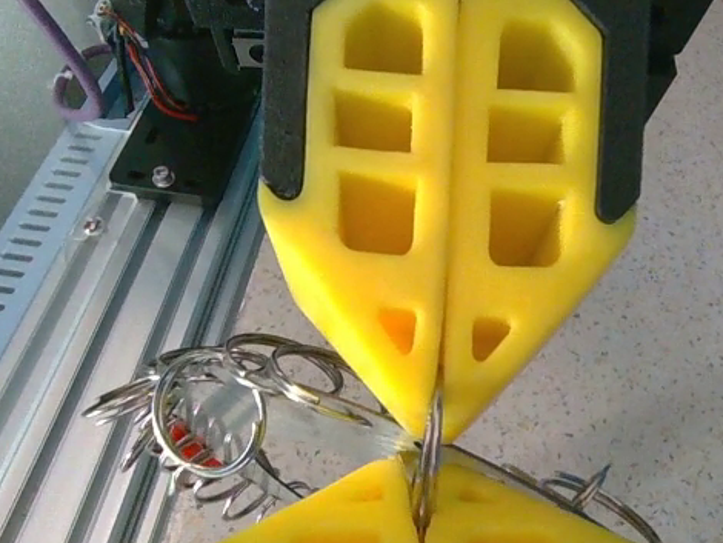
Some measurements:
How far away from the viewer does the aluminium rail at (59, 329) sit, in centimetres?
About 33.9 cm.
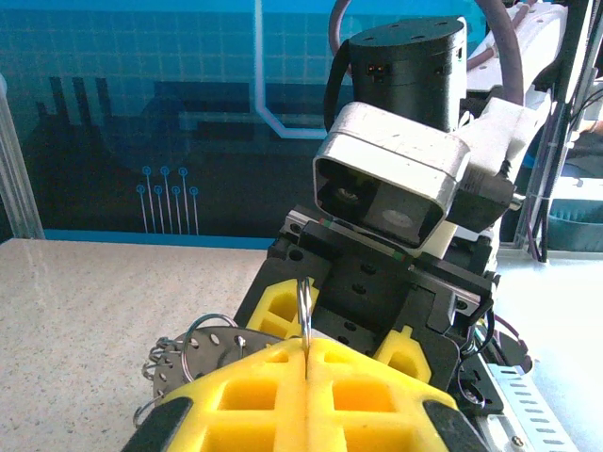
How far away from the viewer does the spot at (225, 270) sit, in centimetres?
About 62.2 cm.
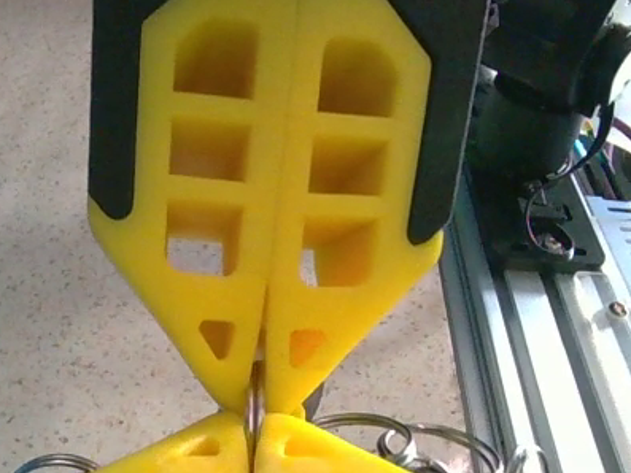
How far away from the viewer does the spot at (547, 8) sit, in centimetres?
About 34.8 cm.
